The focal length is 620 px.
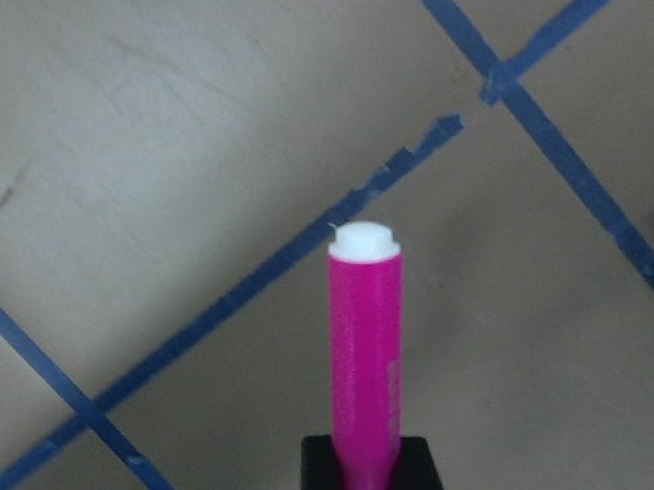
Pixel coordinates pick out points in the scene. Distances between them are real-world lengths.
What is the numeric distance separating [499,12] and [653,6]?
5.1 centimetres

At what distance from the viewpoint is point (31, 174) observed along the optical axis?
9.01 inches

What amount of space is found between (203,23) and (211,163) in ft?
0.158

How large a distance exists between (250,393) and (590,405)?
13.2cm

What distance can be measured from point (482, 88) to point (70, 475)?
219 mm

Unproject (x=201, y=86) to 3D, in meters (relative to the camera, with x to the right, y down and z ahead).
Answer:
(-0.045, -0.056, 0.221)

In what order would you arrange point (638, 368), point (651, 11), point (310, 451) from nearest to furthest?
1. point (310, 451)
2. point (651, 11)
3. point (638, 368)

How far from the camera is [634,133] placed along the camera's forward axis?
22.1 centimetres

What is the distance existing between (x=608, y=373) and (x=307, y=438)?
14.1 centimetres

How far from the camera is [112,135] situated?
0.226 metres

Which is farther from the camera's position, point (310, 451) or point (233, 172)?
point (233, 172)

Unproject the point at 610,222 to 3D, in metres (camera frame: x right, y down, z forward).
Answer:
(0.103, -0.008, 0.228)

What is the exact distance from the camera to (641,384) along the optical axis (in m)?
0.241

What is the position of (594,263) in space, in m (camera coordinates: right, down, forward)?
(0.098, 0.007, 0.231)

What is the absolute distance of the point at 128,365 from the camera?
24.3cm

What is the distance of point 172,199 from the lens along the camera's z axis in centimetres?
23.0

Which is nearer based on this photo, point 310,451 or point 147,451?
point 310,451

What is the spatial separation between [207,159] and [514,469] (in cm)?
17.0

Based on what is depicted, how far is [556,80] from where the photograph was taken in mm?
216

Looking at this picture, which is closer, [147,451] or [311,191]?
[311,191]

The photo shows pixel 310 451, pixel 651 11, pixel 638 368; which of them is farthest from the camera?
pixel 638 368

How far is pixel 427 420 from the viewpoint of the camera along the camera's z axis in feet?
0.801

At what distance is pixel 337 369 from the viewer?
0.479 feet
